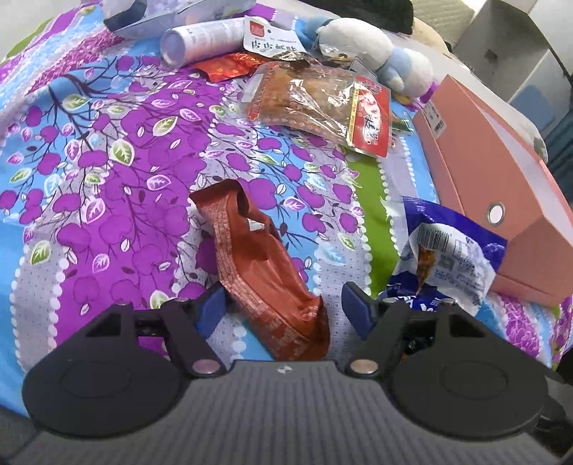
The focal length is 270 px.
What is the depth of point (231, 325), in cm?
14.4
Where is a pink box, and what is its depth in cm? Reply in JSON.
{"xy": [488, 176], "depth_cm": 22.6}
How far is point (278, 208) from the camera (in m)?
0.201
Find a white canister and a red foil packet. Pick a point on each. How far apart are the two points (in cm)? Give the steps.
White canister: pixel (183, 45), depth ≈ 26.1 cm
Red foil packet: pixel (287, 317), depth ≈ 13.1 cm
Gap across the image ≈ 29.7 cm
Depth gap = 26.1 - 13.1 = 13.0 cm
Straight-line distance = √(gap across the image² + depth gap²) = √(29.7² + 13.0²) = 32.4 cm
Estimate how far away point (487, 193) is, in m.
0.224
